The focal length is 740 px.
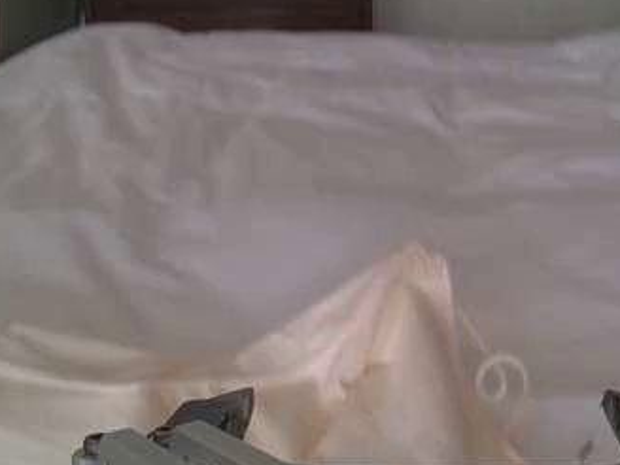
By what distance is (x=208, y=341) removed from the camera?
1.723 ft

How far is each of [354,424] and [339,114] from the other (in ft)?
2.201

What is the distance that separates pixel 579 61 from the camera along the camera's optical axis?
1.377m

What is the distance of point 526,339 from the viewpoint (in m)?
0.485

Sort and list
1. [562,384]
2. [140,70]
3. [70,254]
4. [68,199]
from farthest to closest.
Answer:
[140,70], [68,199], [70,254], [562,384]

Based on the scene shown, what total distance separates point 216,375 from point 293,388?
47 mm

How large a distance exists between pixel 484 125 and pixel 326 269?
46.4 cm

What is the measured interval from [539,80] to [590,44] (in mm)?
310

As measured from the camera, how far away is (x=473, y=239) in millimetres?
618

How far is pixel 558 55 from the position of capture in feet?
4.667

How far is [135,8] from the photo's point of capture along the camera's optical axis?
10.025 feet

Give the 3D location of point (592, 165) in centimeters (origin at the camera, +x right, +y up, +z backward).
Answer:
(29.4, 7.0, -74.2)

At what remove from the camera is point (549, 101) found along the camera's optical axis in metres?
1.040

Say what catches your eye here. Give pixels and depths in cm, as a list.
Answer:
- shirt (403, 324): 44.4 cm

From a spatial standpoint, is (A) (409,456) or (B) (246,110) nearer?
(A) (409,456)

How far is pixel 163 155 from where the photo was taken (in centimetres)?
84.8

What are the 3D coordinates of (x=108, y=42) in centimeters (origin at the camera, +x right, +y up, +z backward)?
(-38.7, 37.0, -149.0)

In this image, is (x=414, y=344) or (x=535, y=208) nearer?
(x=414, y=344)
